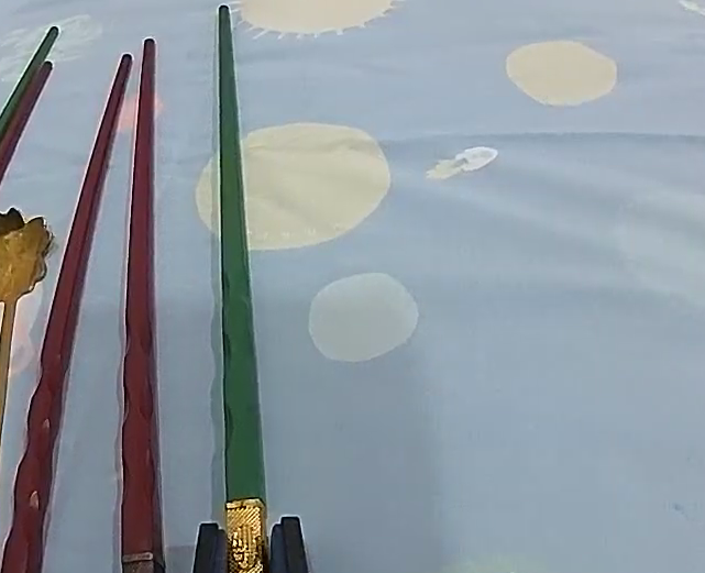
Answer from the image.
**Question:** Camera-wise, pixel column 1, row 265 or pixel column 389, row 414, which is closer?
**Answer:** Pixel column 389, row 414.

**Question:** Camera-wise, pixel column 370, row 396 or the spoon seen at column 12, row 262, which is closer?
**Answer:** Pixel column 370, row 396.

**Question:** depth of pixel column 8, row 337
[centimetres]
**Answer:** 16.4 cm.

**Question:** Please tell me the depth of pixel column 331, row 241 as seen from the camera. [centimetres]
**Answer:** 16.9 cm.

